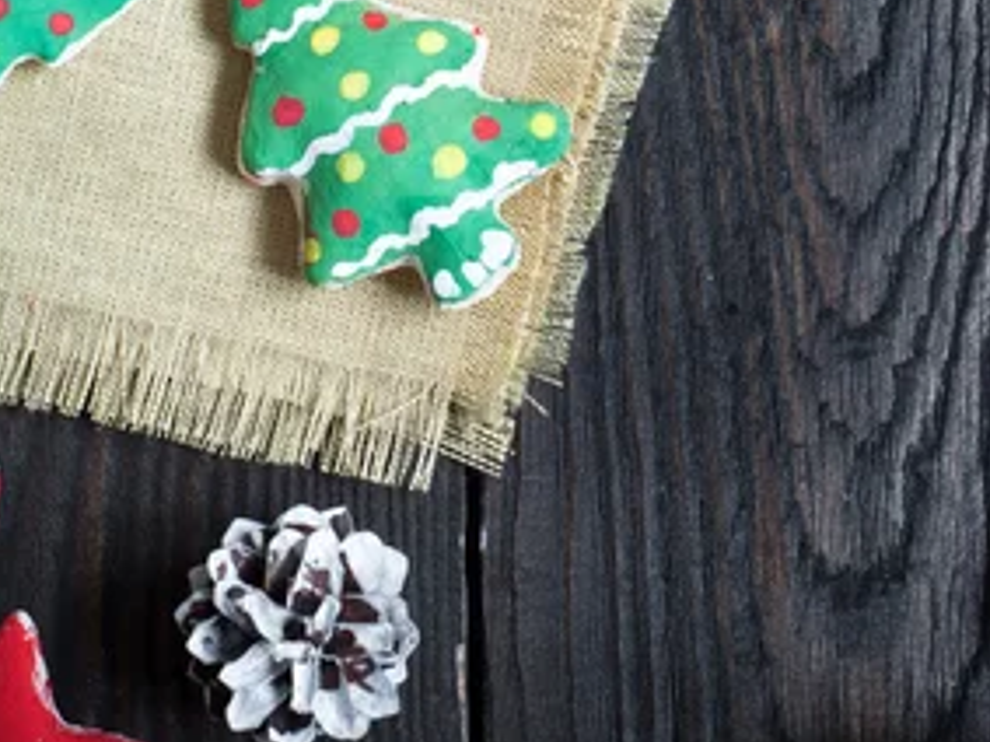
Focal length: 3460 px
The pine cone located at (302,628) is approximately 3.9 cm in width.
